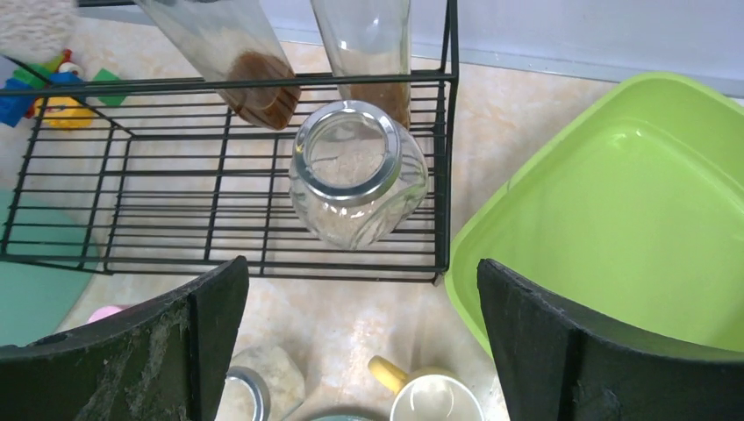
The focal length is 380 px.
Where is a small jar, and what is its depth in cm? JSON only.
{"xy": [357, 171], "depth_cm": 23.5}
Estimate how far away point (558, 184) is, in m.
0.460
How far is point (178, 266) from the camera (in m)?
0.489
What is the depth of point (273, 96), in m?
0.320
